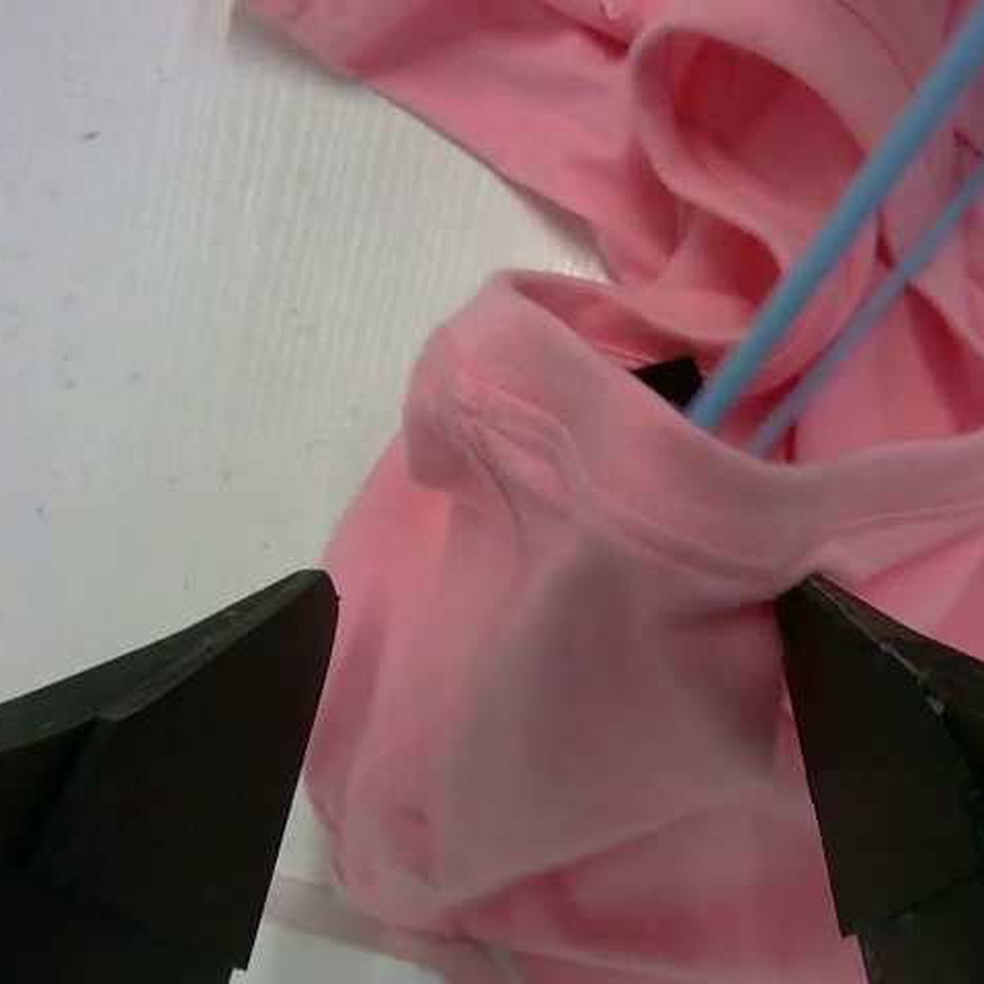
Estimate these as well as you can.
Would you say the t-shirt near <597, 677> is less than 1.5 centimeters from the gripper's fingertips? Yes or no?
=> No
